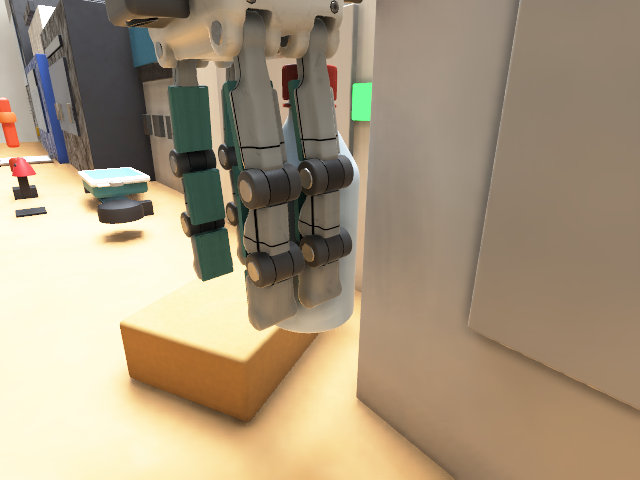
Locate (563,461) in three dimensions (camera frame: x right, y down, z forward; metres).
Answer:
(0.123, 0.112, 0.191)

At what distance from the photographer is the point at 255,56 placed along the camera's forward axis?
0.430 feet

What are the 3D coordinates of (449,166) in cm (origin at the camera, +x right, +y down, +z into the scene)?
(7.1, -4.1, 20.7)

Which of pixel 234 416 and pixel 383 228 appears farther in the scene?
pixel 234 416

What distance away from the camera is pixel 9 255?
619 mm

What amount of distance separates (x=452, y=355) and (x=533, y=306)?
69 millimetres

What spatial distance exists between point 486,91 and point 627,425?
164 millimetres

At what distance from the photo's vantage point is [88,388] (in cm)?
33.0

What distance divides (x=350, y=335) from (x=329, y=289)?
0.793 feet

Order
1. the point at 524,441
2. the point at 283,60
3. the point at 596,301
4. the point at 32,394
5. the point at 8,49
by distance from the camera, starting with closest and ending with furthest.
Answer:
the point at 596,301
the point at 524,441
the point at 32,394
the point at 283,60
the point at 8,49

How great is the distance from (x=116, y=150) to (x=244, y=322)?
41.43 inches

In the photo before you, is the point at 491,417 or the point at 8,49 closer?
the point at 491,417

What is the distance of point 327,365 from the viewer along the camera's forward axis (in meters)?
0.36

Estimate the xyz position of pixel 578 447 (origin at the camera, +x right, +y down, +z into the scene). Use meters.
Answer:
(0.126, 0.101, 0.184)

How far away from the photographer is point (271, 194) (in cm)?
14.0

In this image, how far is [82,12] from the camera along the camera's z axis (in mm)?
1010

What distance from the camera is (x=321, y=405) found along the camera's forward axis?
1.028 ft

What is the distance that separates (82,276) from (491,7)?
58.5cm

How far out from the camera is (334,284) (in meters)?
0.18

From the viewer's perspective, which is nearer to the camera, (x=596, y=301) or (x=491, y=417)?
(x=596, y=301)

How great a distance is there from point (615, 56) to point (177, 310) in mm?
337

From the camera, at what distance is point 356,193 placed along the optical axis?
0.20m

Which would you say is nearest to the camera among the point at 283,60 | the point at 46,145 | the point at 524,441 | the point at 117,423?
the point at 524,441
